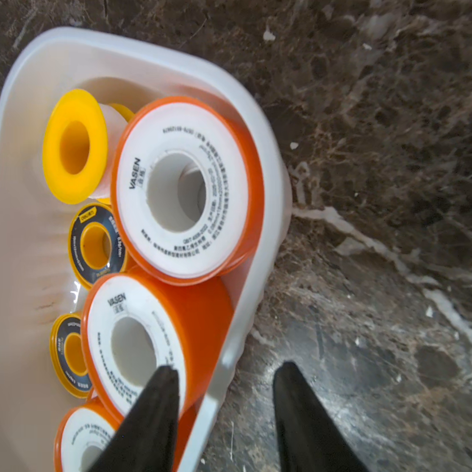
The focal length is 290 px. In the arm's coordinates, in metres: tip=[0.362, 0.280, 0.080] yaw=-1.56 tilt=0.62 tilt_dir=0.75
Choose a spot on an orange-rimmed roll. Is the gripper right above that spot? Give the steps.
Orange-rimmed roll: at (186, 174)
Where the gripper would land: (230, 374)
Offset right in the image ~ -0.032 m
Offset up in the image ~ 0.067 m
Image right, in the arm's axes = (cos(yaw), sin(yaw)) = (cos(-1.56), sin(-1.56)) = (0.011, -1.000)
Image up, in the arm's axes = (-sin(yaw), cos(yaw)) = (1.000, 0.011)
Move = offset right * image right + offset up * image up = -0.032 * (0.011, -1.000) + 0.067 * (1.000, 0.011) = (0.067, 0.033) m
New position = tip + move = (0.362, 0.280) + (0.067, 0.033) = (0.429, 0.313) m
Distance to move = sqrt(0.067**2 + 0.033**2) = 0.075 m
Lined up (within 0.02 m)? 0.075 >= 0.02, so no
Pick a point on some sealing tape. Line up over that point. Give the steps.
Sealing tape: at (64, 338)
Where the gripper would land: (230, 374)
Offset right in the image ~ -0.156 m
Offset up in the image ~ -0.036 m, after correcting for the viewing angle (in raw pixels, the point is above the landing spot)
Image right, in the arm's axes = (cos(yaw), sin(yaw)) = (cos(-1.56), sin(-1.56)) = (0.011, -1.000)
Image up, in the arm's axes = (-sin(yaw), cos(yaw)) = (1.000, 0.011)
Move = offset right * image right + offset up * image up = -0.156 * (0.011, -1.000) + (-0.036) * (1.000, 0.011) = (-0.038, 0.156) m
New position = tip + move = (0.362, 0.280) + (-0.038, 0.156) = (0.324, 0.436) m
Distance to move = sqrt((-0.038)**2 + 0.156**2) = 0.161 m
Lined up already (within 0.02 m)? 0.161 >= 0.02, so no
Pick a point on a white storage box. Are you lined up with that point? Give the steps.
White storage box: at (16, 402)
Where the gripper would land: (230, 374)
Offset right in the image ~ -0.177 m
Offset up in the image ~ -0.074 m
Image right, in the arm's axes = (cos(yaw), sin(yaw)) = (cos(-1.56), sin(-1.56)) = (0.011, -1.000)
Image up, in the arm's axes = (-sin(yaw), cos(yaw)) = (1.000, 0.011)
Move = offset right * image right + offset up * image up = -0.177 * (0.011, -1.000) + (-0.074) * (1.000, 0.011) = (-0.076, 0.176) m
New position = tip + move = (0.362, 0.280) + (-0.076, 0.176) = (0.286, 0.456) m
Distance to move = sqrt((-0.076)**2 + 0.176**2) = 0.192 m
Lined up (within 0.02 m)? 0.192 >= 0.02, so no
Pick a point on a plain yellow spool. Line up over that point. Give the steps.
Plain yellow spool: at (76, 137)
Where the gripper would land: (230, 374)
Offset right in the image ~ -0.106 m
Offset up in the image ~ 0.089 m
Image right, in the arm's axes = (cos(yaw), sin(yaw)) = (cos(-1.56), sin(-1.56)) = (0.011, -1.000)
Image up, in the arm's axes = (-sin(yaw), cos(yaw)) = (1.000, 0.011)
Move = offset right * image right + offset up * image up = -0.106 * (0.011, -1.000) + 0.089 * (1.000, 0.011) = (0.088, 0.107) m
New position = tip + move = (0.362, 0.280) + (0.088, 0.107) = (0.450, 0.387) m
Distance to move = sqrt(0.088**2 + 0.107**2) = 0.139 m
Lined up already (within 0.02 m)? 0.139 >= 0.02, so no
